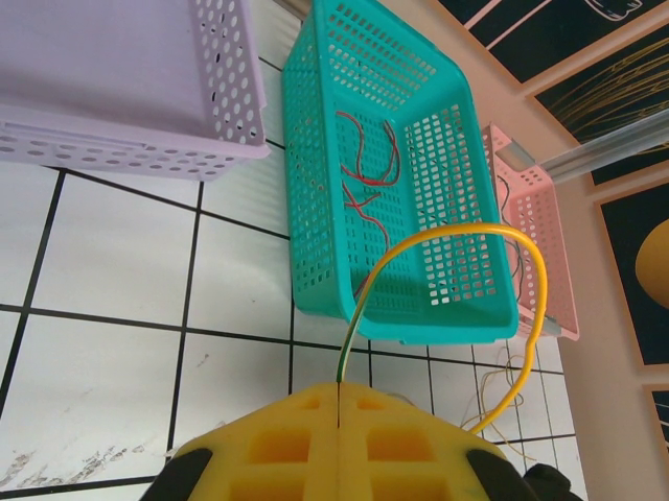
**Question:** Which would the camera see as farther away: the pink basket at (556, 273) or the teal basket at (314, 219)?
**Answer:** the pink basket

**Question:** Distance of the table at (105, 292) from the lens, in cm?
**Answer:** 28.3 cm

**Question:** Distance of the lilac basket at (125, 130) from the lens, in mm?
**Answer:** 241 mm

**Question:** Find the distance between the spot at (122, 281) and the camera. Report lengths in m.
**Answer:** 0.293 m

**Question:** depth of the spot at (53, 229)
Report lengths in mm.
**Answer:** 273 mm

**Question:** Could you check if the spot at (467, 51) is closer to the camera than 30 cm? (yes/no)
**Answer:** no

